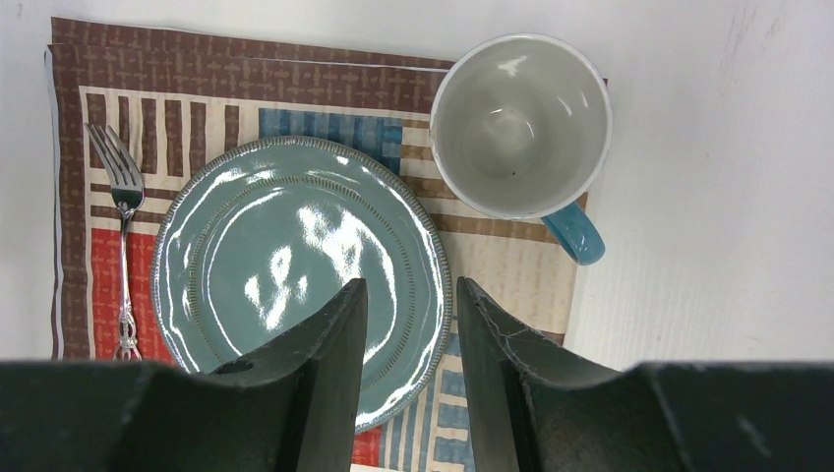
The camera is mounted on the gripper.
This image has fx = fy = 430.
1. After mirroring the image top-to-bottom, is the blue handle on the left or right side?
Right.
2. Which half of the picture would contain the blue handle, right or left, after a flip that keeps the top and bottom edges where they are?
Left.
